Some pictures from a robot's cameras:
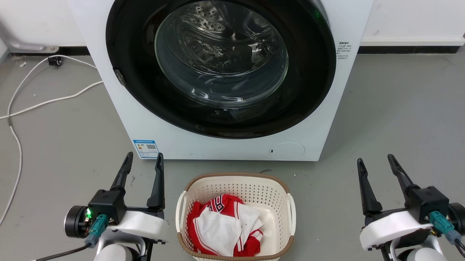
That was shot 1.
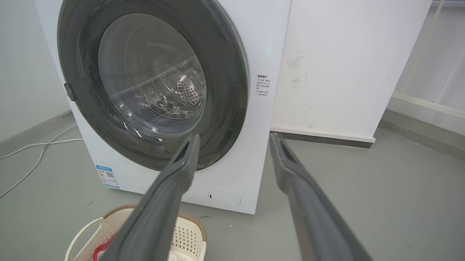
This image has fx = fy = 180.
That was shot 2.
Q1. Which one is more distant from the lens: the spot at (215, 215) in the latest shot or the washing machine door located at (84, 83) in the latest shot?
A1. The spot at (215, 215) in the latest shot.

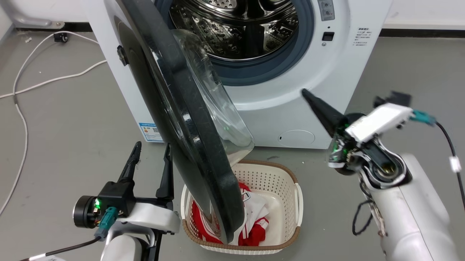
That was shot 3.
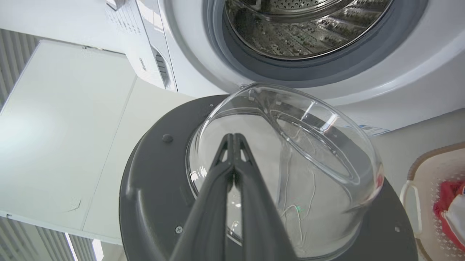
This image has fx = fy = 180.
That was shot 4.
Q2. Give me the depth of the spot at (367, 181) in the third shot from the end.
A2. Around 82.9 cm.

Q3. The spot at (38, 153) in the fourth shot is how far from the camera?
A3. Around 118.3 cm.

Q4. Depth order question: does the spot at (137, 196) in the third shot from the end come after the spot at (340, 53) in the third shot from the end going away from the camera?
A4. Nope.

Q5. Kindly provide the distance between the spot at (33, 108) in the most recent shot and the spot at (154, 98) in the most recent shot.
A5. Around 89.3 cm.

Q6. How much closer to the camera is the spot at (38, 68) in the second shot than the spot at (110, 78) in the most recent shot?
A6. 45.0 cm.

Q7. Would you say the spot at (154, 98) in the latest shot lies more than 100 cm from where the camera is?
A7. Yep.

